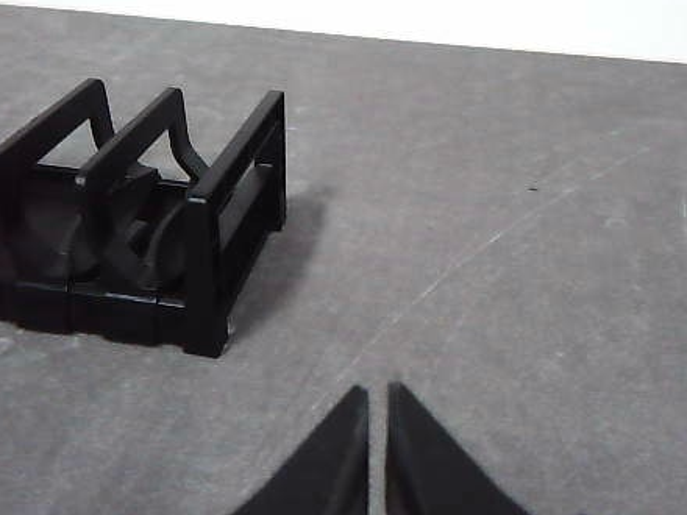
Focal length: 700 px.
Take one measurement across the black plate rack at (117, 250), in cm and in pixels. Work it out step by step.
True size ~ 12.1 cm
Opposite edges: (56, 330), (78, 86)
Size in the image = sqrt((78 - 56)**2 + (330 - 86)**2) = 245 px
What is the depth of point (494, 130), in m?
0.528
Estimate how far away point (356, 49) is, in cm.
66.6
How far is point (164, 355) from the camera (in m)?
0.304
